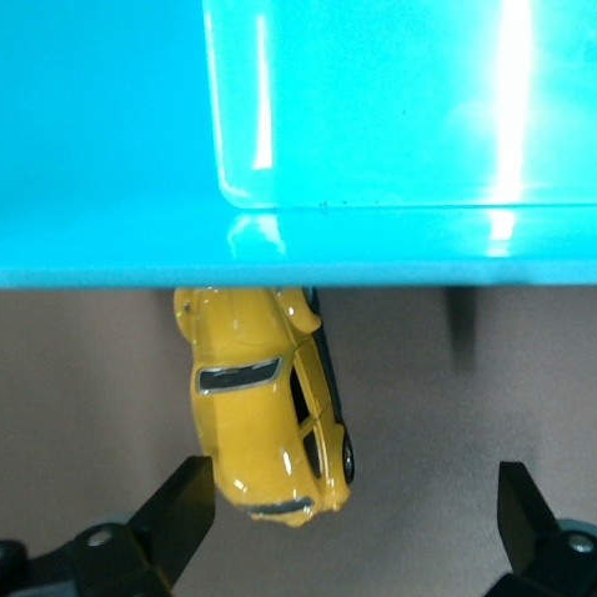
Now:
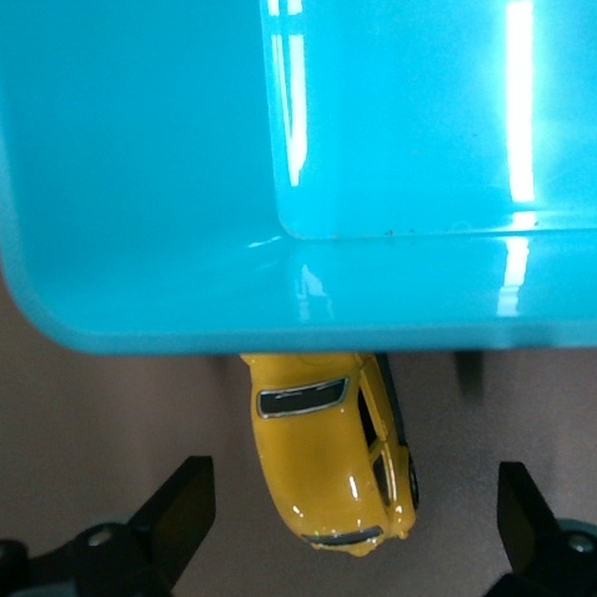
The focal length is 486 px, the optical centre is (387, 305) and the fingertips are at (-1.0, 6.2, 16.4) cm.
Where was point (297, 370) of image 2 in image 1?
[235, 350]
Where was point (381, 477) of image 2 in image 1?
[312, 452]
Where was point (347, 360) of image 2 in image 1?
[282, 341]
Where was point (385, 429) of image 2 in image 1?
[318, 406]
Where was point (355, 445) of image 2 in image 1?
[286, 422]
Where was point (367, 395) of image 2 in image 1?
[301, 374]
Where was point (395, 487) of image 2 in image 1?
[327, 461]
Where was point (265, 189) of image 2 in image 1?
[207, 163]
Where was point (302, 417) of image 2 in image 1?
[237, 394]
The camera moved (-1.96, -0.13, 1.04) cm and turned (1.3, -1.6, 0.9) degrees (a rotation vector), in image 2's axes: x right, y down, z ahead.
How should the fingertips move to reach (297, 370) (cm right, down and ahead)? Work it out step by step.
Same point in image 1: (235, 350)
Lens distortion: small
Without the rotation = (235, 350) rotated by (-1.3, 1.6, -0.9) degrees = (250, 363)
Disparity in x = 250 - 297 = -47 px
Pixels from centre = 250 - 387 = -137 px
Depth = (focal length * move right - pixels from centre * move ahead) / disparity = (486 * (-1.96) - (-137) * 1.04) / (-47) = (-952.56 - (-142.48)) / (-47) = -810.08 / (-47) = 17.2 cm
Right of the camera = (x - centre x) * depth / focal length = (297 - 387) * 17.2 / 486 = -3.2 cm
Down from the camera = (y - centre y) * depth / focal length = (370 - 305) * 17.2 / 486 = 2.3 cm
From the fingertips = (right, down, depth) - fingertips = (-3.2, 2.3, 17.2) - (-1.0, 6.2, 16.4) = (-2.2, -3.9, 0.8) cm
Between the fingers? no
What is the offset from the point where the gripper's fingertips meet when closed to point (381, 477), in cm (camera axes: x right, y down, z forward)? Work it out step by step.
Same point in image 1: (312, 452)
Lens distortion: small
Without the rotation = (312, 452) rotated by (-1.3, 1.6, -0.9) degrees = (328, 465)
Disparity in x = 328 - 381 = -53 px
Pixels from centre = 328 - 387 = -59 px
Depth = (focal length * move right - pixels from centre * move ahead) / disparity = (486 * (-1.96) - (-59) * 1.04) / (-53) = (-952.56 - (-61.36)) / (-53) = -891.2 / (-53) = 16.8 cm
Right of the camera = (x - centre x) * depth / focal length = (381 - 387) * 16.8 / 486 = -0.2 cm
Down from the camera = (y - centre y) * depth / focal length = (477 - 305) * 16.8 / 486 = 5.9 cm
From the fingertips = (right, down, depth) - fingertips = (-0.2, 5.9, 16.8) - (-1.0, 6.2, 16.4) = (0.8, -0.3, 0.4) cm
Between the fingers? yes
